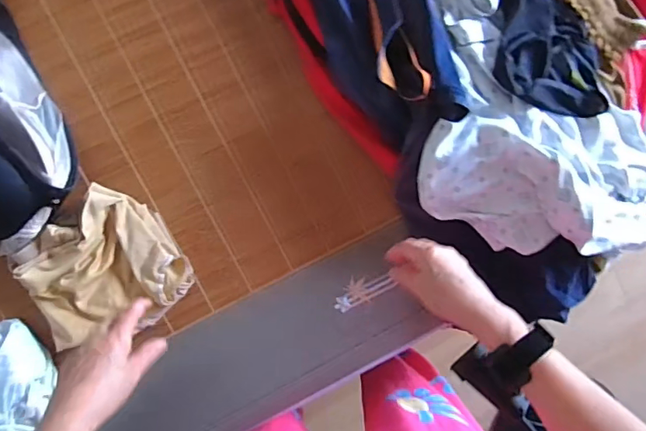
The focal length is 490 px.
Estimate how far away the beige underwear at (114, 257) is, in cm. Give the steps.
Endpoints: (38, 308), (166, 225)
Actual size: about 19.9 cm
Size in the image = sqrt((166 - 38)^2 + (308 - 225)^2) = 153 px
Depth = focal length * actual size / size in the image = 490 * 19.9 / 153 = 63.7 cm
